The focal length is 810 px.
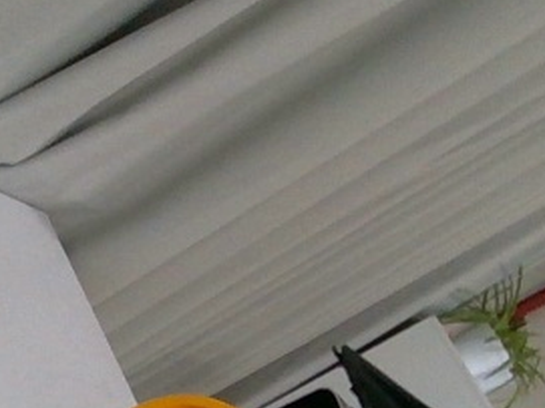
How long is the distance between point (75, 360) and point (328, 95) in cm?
44.9

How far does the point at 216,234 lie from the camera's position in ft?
3.837

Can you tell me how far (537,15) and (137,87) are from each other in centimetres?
46.8

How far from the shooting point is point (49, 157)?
0.863 metres

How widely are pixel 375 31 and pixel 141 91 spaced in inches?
11.33

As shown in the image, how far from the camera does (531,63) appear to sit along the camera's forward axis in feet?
3.758

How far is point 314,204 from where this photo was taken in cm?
121.9

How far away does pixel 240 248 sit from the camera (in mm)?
1242

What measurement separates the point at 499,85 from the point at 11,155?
667 millimetres

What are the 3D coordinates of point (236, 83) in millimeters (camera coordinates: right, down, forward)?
(-40, -125, 856)

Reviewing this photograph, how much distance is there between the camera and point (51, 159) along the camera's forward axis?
868mm

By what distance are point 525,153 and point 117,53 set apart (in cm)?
93.6

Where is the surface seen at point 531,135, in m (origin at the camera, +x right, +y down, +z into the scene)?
(0.423, -0.109, 1.431)

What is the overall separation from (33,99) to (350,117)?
1.419ft

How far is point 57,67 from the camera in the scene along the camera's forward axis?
2.422 ft

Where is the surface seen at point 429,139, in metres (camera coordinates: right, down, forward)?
(0.223, -0.091, 1.236)

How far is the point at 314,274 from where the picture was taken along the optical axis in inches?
58.27

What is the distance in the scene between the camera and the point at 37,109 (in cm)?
75.3
